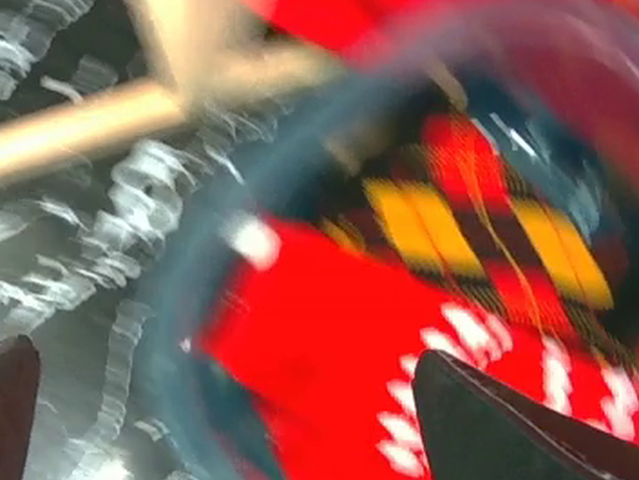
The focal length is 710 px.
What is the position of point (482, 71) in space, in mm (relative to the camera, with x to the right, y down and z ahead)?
(71, -75, 331)

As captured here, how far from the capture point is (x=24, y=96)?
12.62 inches

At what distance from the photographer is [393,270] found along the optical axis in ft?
1.071

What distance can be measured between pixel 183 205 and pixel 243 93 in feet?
0.196

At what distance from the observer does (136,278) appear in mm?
323

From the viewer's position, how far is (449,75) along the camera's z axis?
321 mm

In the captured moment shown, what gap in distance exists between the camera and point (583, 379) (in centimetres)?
32.4

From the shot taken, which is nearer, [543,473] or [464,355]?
[543,473]

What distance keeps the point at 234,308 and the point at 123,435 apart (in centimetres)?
7.8

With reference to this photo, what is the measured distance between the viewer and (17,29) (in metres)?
0.324

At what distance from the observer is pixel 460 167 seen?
1.114ft

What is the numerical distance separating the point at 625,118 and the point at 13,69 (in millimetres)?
278

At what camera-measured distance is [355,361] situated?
314 mm

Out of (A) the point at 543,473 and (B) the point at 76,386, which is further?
(B) the point at 76,386

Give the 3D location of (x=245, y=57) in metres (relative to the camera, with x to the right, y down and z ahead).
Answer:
(-0.034, -0.082, 0.320)

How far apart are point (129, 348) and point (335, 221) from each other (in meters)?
0.111

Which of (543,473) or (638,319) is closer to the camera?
(543,473)
